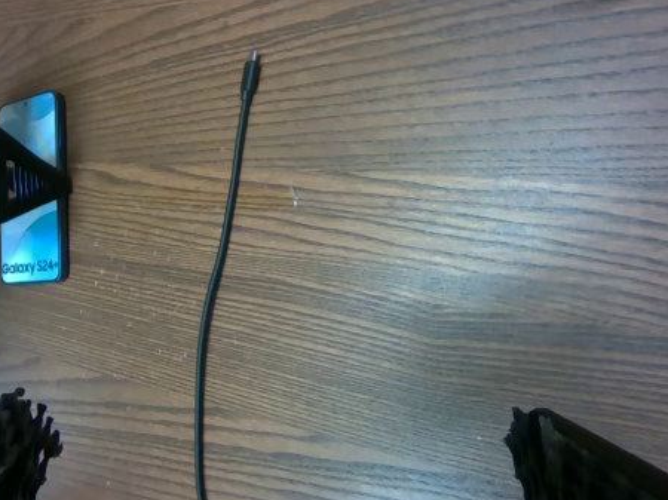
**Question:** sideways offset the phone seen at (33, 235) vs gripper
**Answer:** 211 mm left

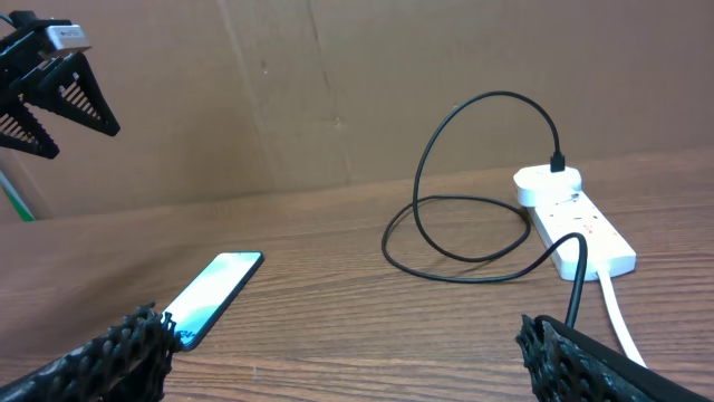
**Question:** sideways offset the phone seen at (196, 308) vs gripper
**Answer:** 179 mm left

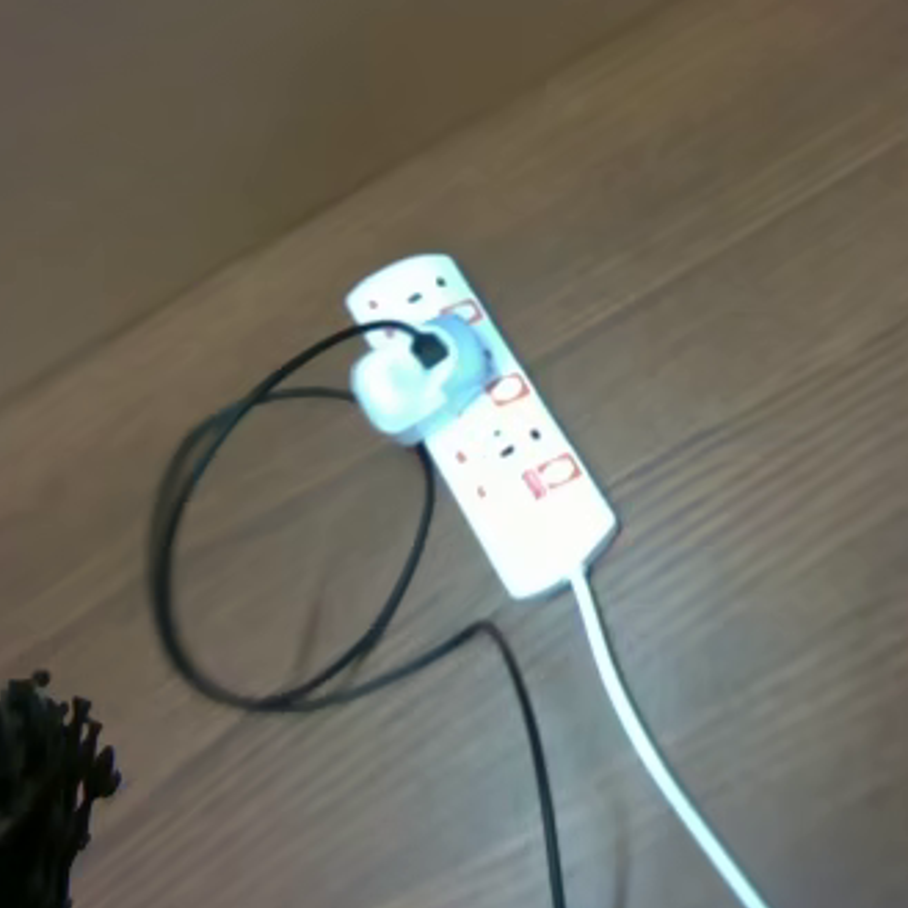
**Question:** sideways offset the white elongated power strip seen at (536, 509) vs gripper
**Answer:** 3 mm left

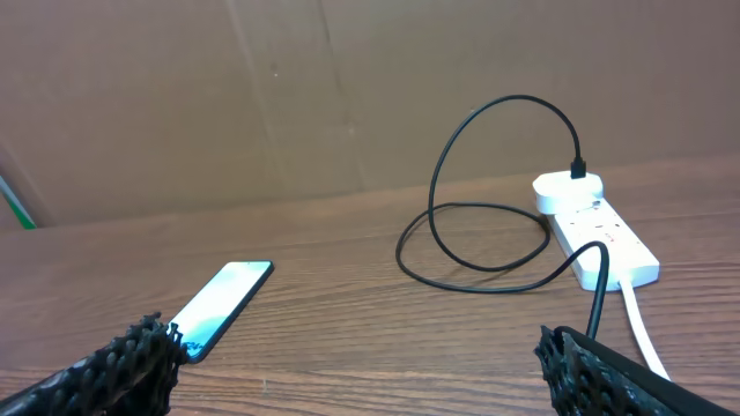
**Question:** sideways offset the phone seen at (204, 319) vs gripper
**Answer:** 179 mm left

